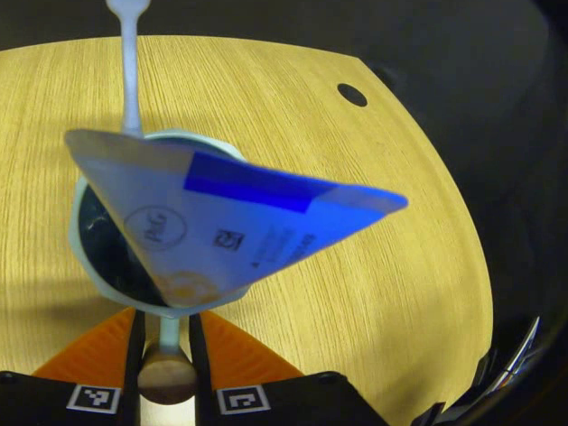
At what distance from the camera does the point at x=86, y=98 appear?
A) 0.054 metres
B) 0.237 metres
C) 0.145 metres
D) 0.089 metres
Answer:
B
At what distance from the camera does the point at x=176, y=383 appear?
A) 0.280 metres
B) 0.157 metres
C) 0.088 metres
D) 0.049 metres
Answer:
C
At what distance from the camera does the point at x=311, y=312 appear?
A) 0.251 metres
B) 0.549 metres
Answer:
A
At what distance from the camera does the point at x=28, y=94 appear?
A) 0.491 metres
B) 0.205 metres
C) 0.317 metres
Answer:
B
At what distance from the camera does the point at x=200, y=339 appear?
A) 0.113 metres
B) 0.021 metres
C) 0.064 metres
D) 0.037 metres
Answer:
A
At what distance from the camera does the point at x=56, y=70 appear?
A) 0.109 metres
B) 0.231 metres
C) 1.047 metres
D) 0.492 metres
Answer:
B
